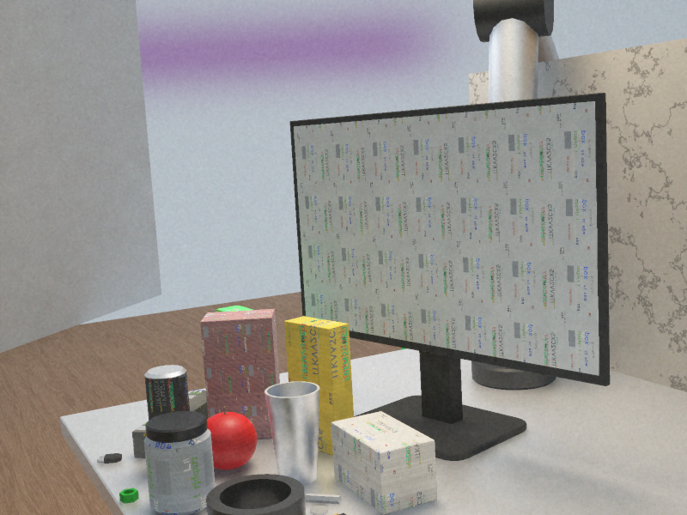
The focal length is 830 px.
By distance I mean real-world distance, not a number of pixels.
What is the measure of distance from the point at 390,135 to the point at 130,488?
0.58m

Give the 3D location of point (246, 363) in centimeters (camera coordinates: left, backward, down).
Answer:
(13.5, -116.6, 14.9)

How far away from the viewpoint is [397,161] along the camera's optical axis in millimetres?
1164

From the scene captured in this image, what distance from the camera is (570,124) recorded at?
3.143 feet

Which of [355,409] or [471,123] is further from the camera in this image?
[355,409]

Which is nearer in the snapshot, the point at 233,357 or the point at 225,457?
the point at 225,457

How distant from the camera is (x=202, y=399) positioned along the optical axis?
4.136 feet

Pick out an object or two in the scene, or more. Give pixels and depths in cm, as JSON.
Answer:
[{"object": "jar", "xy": [179, 463], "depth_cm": 93.5}, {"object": "plug", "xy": [110, 458], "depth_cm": 112.1}, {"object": "nut", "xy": [129, 495], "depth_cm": 99.1}, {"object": "monitor", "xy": [461, 246], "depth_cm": 110.0}]

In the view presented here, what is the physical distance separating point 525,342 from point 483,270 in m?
0.11

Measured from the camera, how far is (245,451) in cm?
105.5

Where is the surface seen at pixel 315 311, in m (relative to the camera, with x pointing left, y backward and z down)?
(0.045, -1.338, 0.086)

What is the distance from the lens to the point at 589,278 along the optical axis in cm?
96.7

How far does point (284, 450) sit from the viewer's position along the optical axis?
100.5 centimetres

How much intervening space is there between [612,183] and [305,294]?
0.54 meters

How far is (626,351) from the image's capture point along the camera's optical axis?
1381 mm

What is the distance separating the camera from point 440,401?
3.870ft

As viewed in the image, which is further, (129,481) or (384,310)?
(384,310)

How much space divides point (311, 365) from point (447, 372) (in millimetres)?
196
